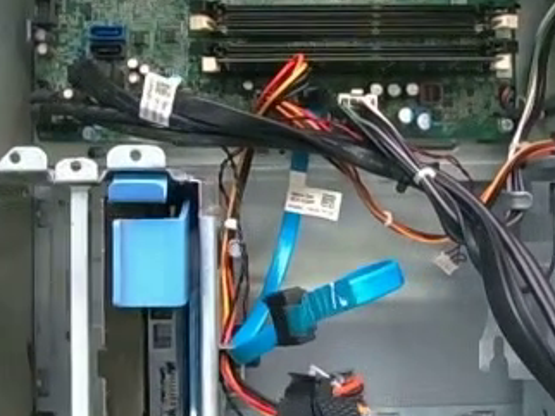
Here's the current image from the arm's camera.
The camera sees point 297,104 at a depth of 300 mm.
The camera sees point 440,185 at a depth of 286 mm.
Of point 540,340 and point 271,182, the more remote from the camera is point 271,182.
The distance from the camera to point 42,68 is 339 mm.
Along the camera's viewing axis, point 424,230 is 359 mm out.
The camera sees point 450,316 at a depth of 368 mm.
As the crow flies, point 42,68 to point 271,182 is 130 mm.
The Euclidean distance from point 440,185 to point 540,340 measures 75 mm.
